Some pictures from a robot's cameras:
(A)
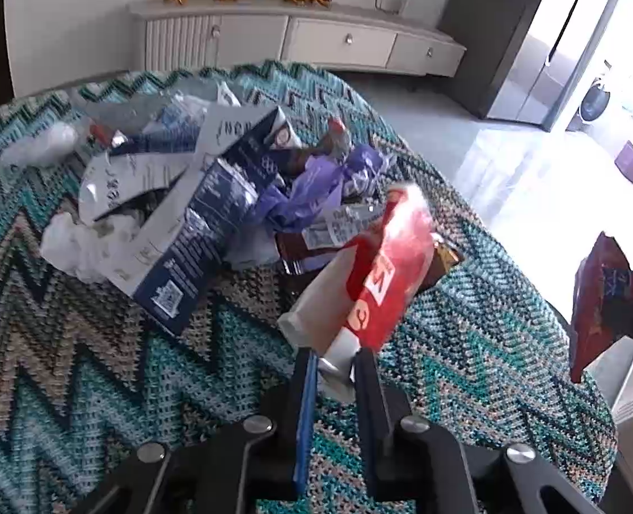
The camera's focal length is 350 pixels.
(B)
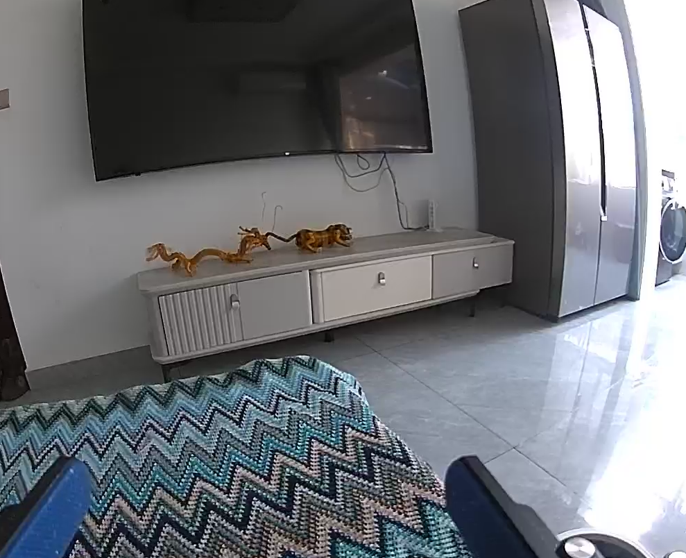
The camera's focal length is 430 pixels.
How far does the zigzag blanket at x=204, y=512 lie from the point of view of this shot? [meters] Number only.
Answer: 0.332
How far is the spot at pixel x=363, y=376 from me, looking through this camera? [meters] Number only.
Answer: 1.575
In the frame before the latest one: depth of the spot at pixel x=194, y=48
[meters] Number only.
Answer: 1.126
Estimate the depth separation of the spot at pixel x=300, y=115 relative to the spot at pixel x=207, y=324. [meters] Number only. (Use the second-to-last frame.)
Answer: 0.173
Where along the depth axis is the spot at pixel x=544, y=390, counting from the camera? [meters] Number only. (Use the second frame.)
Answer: 1.421
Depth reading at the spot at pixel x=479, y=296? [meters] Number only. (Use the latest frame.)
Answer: 2.365
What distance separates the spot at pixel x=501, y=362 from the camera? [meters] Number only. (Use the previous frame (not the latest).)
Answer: 0.206
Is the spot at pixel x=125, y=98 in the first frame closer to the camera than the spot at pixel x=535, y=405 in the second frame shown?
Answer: Yes
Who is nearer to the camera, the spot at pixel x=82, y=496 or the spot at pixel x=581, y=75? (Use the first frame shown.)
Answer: spot at pixel x=82, y=496
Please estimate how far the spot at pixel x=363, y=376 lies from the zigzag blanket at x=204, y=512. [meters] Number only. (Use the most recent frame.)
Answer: 1.268
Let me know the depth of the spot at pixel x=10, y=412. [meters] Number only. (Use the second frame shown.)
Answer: 0.459
